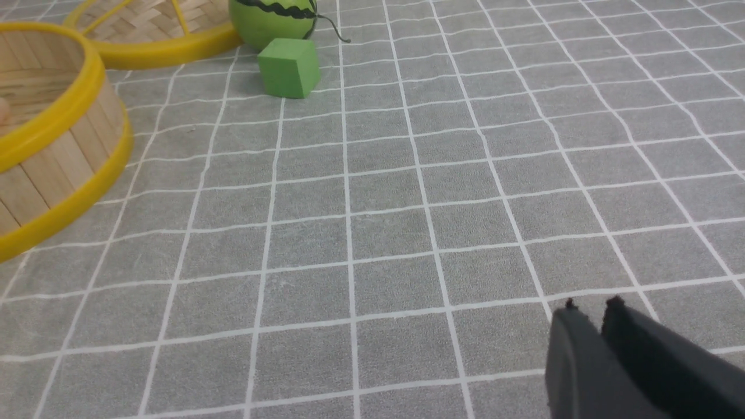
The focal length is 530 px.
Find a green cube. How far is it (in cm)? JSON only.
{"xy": [289, 67], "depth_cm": 41.6}
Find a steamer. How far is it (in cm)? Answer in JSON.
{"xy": [64, 146], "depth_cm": 32.5}
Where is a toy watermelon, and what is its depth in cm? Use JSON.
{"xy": [273, 19], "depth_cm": 45.5}
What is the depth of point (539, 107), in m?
0.40
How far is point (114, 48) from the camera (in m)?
0.49
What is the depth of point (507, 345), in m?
0.25
